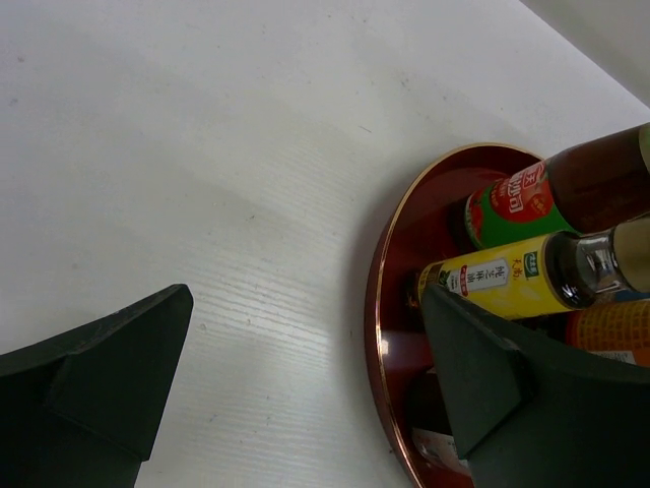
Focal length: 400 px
the spot at (255, 201) observed depth: 23.7 cm
the yellow-labelled bottle near (497, 280) camera range: 20.1 cm
the spot at (482, 41) vs the spot at (281, 347) depth delta: 16.5 cm
camera depth of the spot at (484, 28): 39.6 cm
the spot at (285, 108) z distance from camera: 26.4 cm
Euclidean the spot at (239, 385)–the yellow-labelled bottle near (497, 280): 14.4 cm
farthest of the spot at (239, 385) and the spot at (331, 177): the spot at (331, 177)
